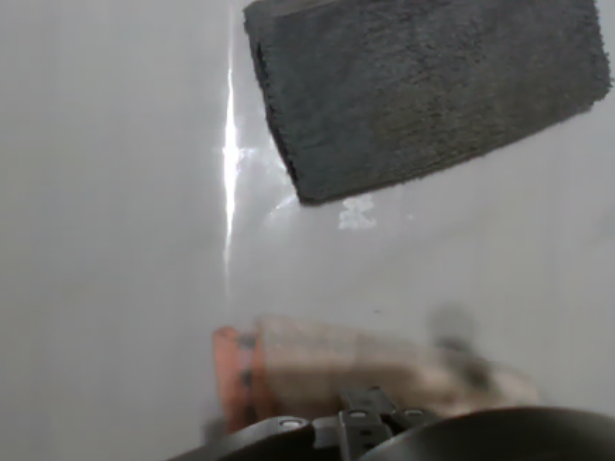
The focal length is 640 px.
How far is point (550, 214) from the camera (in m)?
0.396
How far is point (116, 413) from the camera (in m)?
0.396
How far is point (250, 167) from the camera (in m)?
0.396
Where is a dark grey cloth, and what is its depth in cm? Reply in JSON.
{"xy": [408, 83], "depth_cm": 35.9}
